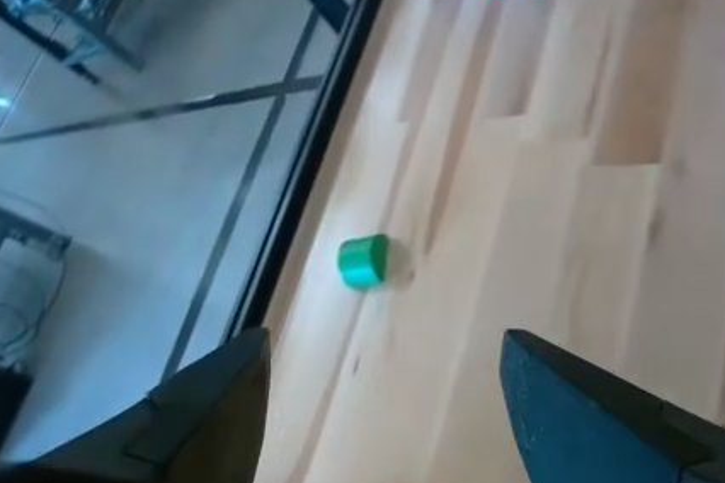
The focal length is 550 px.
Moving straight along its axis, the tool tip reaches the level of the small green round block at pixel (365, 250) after 0.28 m.
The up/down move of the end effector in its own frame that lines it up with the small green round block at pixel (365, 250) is 0.07 m down.
